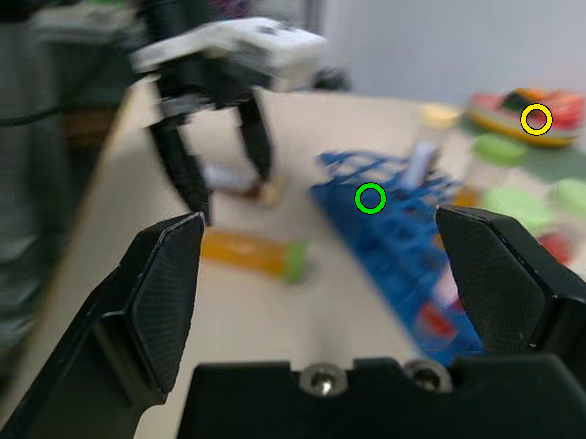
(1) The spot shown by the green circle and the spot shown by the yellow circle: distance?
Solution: 19.9 inches
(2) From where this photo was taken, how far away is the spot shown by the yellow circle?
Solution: 25.0 inches
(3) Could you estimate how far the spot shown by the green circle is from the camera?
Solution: 12.7 inches
